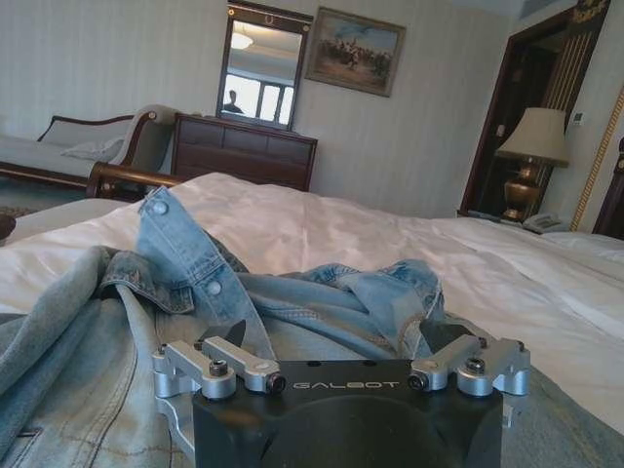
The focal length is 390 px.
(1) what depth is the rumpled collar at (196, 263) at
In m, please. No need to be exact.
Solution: Maybe 0.48 m.
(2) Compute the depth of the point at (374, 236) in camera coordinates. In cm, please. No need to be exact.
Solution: Roughly 118 cm.
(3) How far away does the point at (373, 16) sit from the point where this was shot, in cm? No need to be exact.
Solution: Depth: 341 cm.
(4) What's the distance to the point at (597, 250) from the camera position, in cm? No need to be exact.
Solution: The camera is 161 cm from the point at (597, 250).
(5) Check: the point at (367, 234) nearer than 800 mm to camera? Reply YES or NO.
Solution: NO
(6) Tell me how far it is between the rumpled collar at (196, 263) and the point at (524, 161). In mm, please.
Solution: Straight line: 2627 mm.
